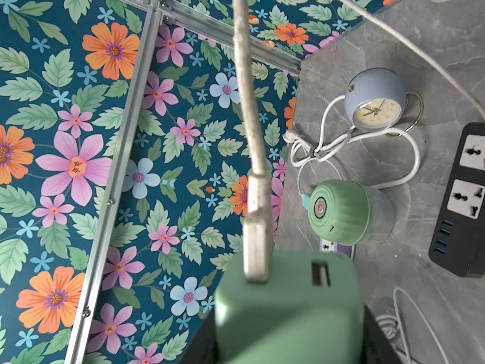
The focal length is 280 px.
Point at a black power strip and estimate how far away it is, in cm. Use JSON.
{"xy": [478, 189], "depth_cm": 29.7}
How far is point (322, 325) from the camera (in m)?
0.069
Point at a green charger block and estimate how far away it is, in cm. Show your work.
Position in the image: (291, 321)
Edges: (216, 333), (362, 333)
Span in the image = 362 - 216 = 146 px
Physical span ~ 3.8 cm
Depth = focal length * physical span / span in the image = 280 * 3.8 / 146 = 7.3 cm
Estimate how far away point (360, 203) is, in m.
0.378
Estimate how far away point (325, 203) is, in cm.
38.5
